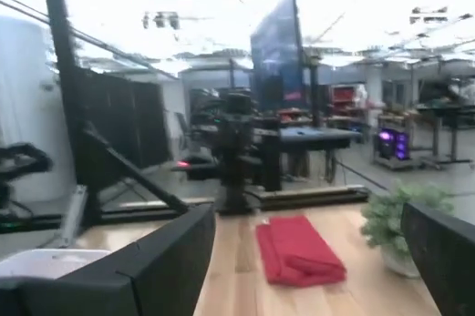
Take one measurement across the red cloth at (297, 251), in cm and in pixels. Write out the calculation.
True size ≈ 12.7 cm
Opposite edges: (261, 256), (329, 247)
Size in the image = √((329 - 261)² + (256 - 247)²) = 69 px
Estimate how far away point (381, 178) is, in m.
3.829
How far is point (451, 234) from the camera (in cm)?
7.9
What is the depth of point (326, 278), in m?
0.462
